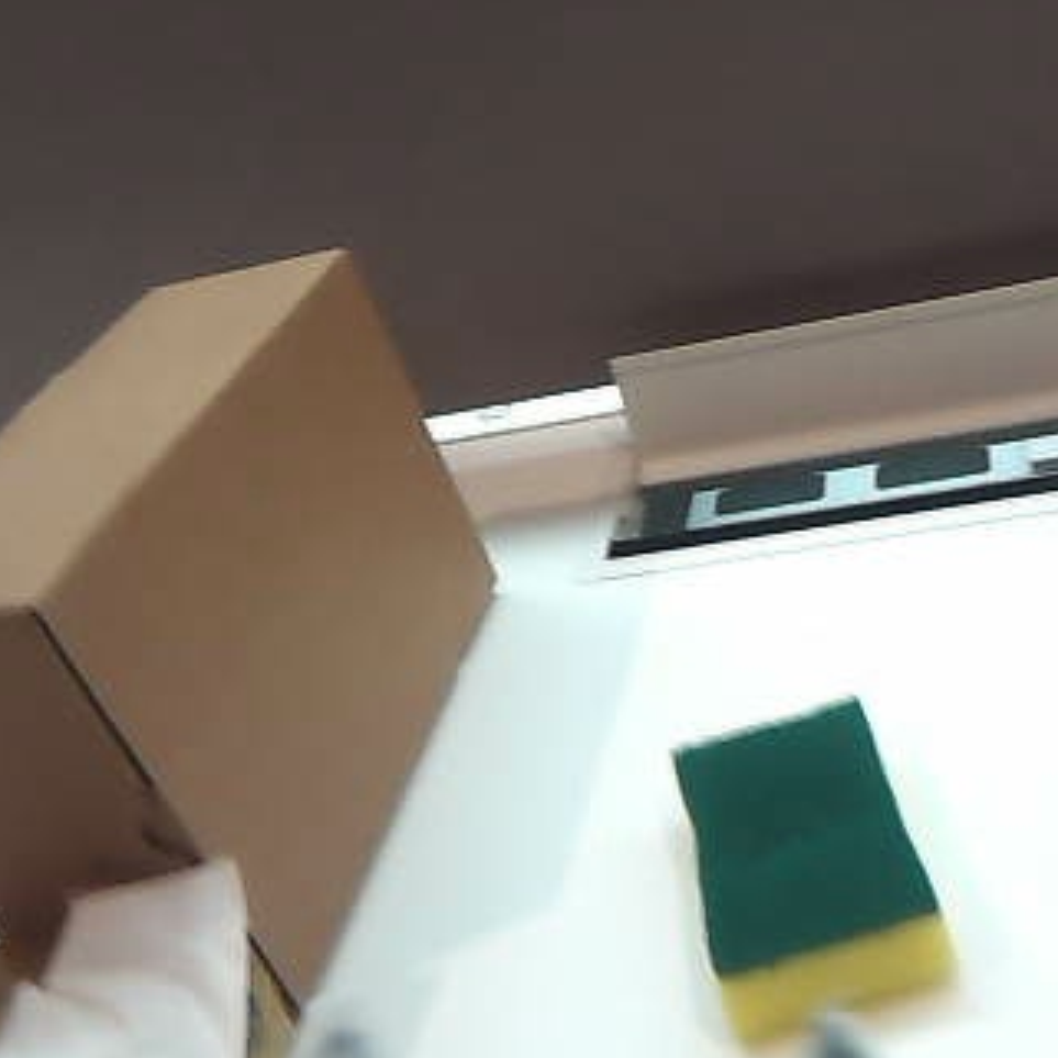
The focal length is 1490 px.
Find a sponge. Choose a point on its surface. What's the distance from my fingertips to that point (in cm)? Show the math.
Where the fingertips would meet: pixel (600, 1036), depth ≈ 9.6 cm
Sponge: pixel (805, 868), depth ≈ 46.0 cm
Forward = object depth - fingertip depth = 46.0 - 9.6 = 36.4 cm
Right of the fingertips ≈ 2.9 cm
Down from the fingertips ≈ 9.0 cm
Distance = √(forward² + right² + down²) = √(36.4² + 2.9² + 9.0²) = 37.6 cm
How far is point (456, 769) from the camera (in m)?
0.590
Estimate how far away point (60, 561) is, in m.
0.428
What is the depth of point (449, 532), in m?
0.651
